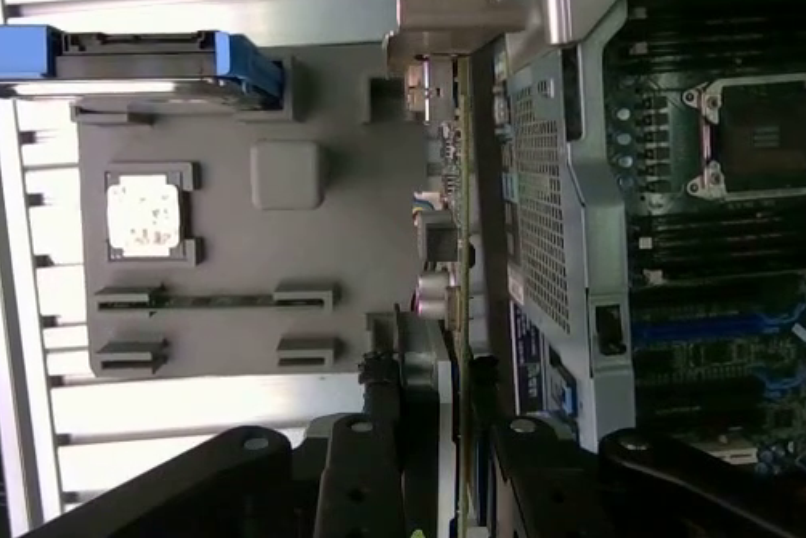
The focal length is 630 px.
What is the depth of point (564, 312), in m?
0.275
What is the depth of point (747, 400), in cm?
40.2
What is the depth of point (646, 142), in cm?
38.8
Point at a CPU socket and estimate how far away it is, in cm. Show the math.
Pixel: (761, 124)
Edge pixels: (760, 77), (764, 196)
Span in pixels = sqrt((764 - 760)^2 + (196 - 77)^2) = 119 px
Physical span ≈ 7.4 cm
Depth = focal length * physical span / span in pixels = 630 * 7.4 / 119 = 39.2 cm
